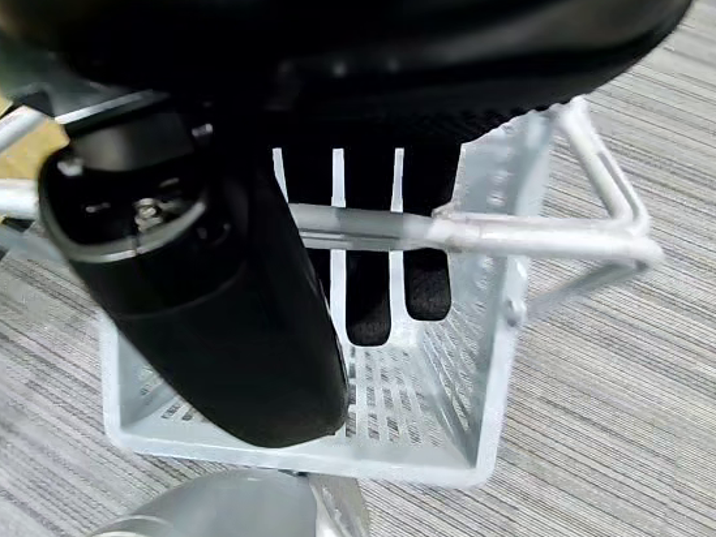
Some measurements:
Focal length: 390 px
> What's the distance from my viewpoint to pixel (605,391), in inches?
24.8 inches
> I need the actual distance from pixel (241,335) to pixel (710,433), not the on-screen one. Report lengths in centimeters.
80.2 centimeters
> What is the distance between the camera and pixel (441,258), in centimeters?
12.9 centimeters
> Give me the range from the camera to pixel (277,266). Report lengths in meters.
0.062 meters
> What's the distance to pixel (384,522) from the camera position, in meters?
0.561 meters
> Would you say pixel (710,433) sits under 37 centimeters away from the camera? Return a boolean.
false
